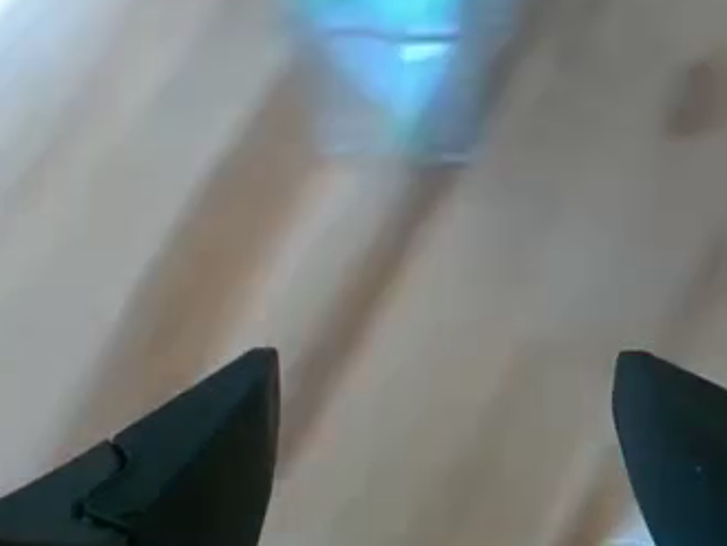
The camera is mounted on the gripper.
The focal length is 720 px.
Prompt: Tell me if the surface at 553,131 is beyond 38 cm from the camera. Reply YES or NO.
Response: NO

Prompt: So how far away from us is the surface at 319,542 in this picture (centimeters)? Roughly is fine.
Response: 24 cm

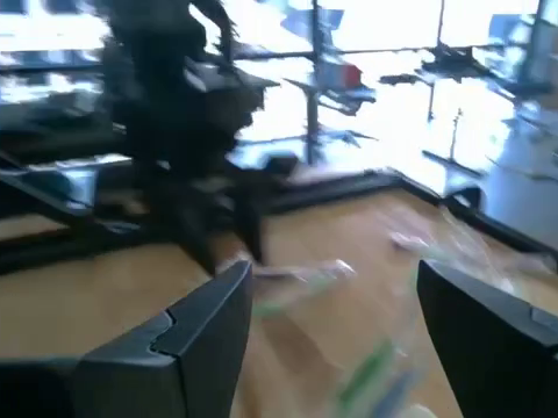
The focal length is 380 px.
Prompt: Tell me if the surface at 76,225 is beyond 30 cm from the camera. Reply YES or NO.
Response: YES

Prompt: So how far away from us is the surface at 77,245 in this picture (centimeters)? Roughly is fine.
Response: 53 cm

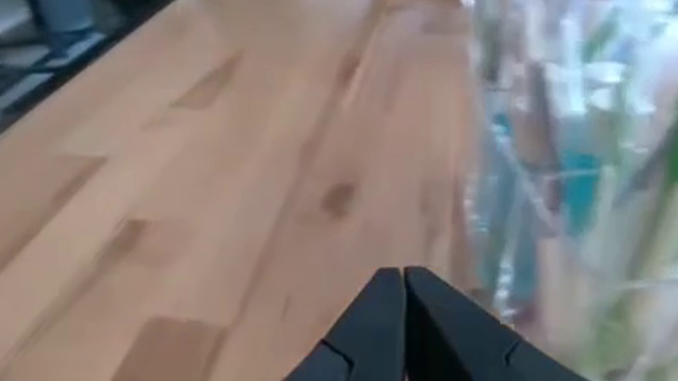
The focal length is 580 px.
Prompt: Tell me if the surface at 468,378 is beyond 10 cm from the camera. Reply YES or NO.
Response: NO

Prompt: So how far away from us is the surface at 34,234 in this picture (centimeters)? Roughly is fine.
Response: 31 cm

